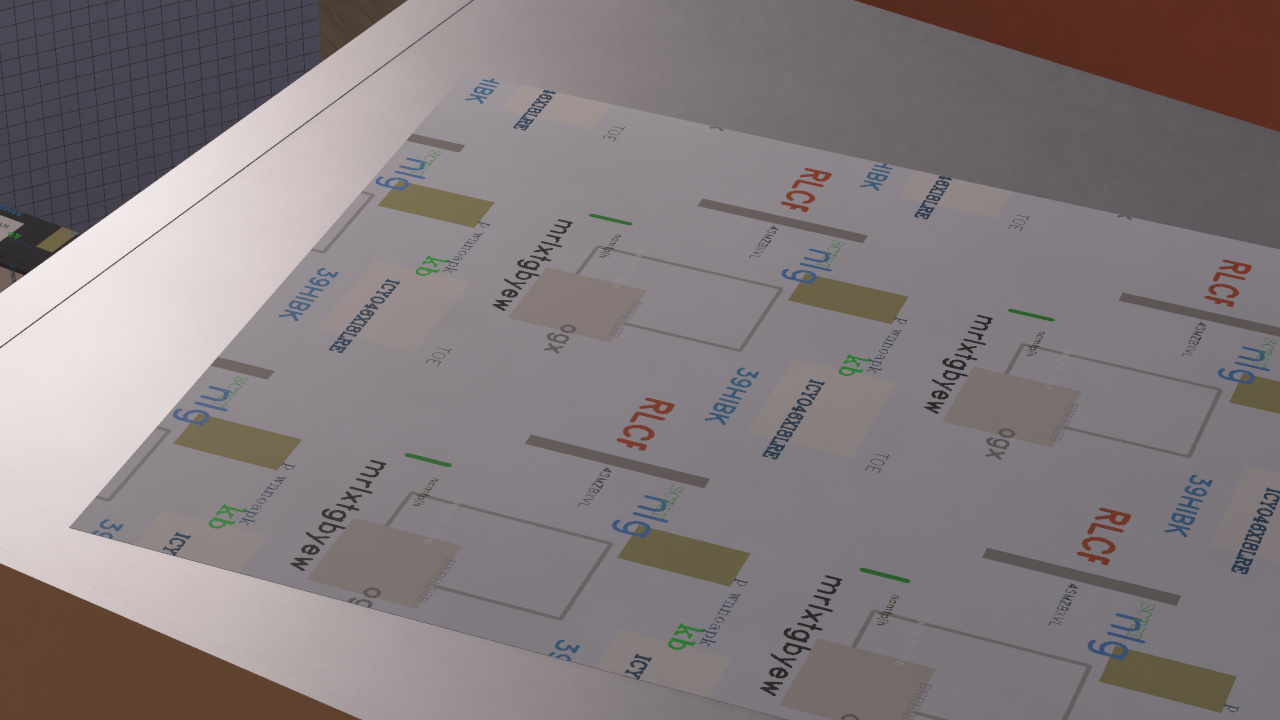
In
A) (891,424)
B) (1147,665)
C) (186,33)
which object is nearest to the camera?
(1147,665)

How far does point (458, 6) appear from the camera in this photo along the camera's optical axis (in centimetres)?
98.9

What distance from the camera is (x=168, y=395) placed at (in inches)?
33.13

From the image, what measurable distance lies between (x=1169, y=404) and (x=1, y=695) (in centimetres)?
27.0

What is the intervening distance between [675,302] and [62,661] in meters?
0.173

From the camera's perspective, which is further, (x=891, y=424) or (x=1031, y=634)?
(x=891, y=424)

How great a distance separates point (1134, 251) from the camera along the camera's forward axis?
2.935ft

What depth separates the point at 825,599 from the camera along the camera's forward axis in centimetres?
78.3

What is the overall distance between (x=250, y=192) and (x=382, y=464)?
11.9 cm

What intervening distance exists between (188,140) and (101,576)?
125.4 centimetres

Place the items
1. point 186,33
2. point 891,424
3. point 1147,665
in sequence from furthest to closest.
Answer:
point 186,33
point 891,424
point 1147,665

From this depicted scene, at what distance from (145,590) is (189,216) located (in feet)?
0.480

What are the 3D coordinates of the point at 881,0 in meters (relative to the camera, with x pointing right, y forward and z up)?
(0.118, 1.801, 0.175)

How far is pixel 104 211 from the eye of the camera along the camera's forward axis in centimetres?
202.1

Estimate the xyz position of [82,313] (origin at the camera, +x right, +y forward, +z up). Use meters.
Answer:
(-0.131, 0.868, 0.011)

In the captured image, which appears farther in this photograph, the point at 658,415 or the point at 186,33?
the point at 186,33

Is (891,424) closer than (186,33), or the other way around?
(891,424)

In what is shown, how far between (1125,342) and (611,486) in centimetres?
13.3

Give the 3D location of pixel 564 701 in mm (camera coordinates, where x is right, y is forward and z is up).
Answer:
(-15, 755, -70)

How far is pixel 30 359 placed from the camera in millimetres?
853

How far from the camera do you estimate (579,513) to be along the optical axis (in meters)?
0.806

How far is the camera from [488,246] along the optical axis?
0.893 meters

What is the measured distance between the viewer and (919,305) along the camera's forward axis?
34.42 inches
